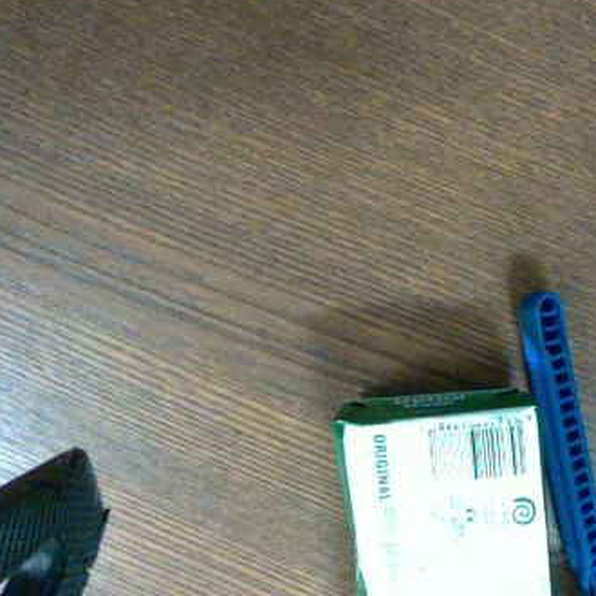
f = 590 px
Which way is the green-and-white carton located at (x=441, y=463) from the gripper, left or right? right
Where's the blue toothbrush located at (x=540, y=309) relative to the claw, left or right? right
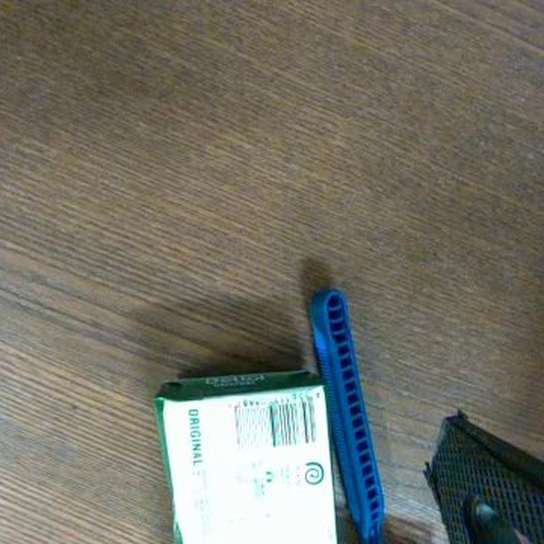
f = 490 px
Which way is the green-and-white carton located at (x=245, y=440) from the gripper, left or right? right
Where's the blue comb-like strip located at (x=328, y=304) relative to the claw, left or right? right
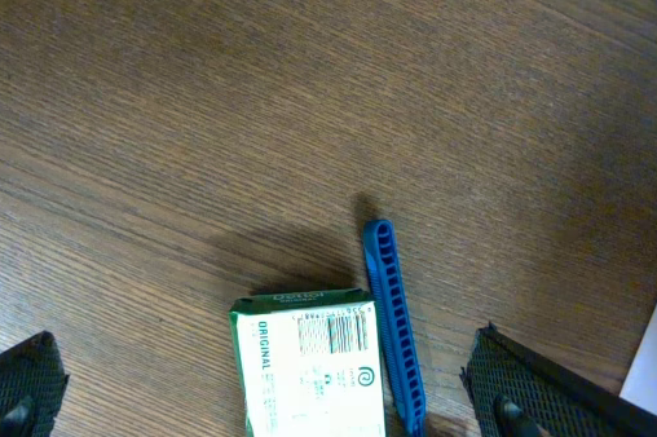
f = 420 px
Which way is the blue comb-like strip located at (x=378, y=232) from the gripper, left or right? right
Where's the green-and-white carton located at (x=307, y=348) relative to the claw, left or right? right
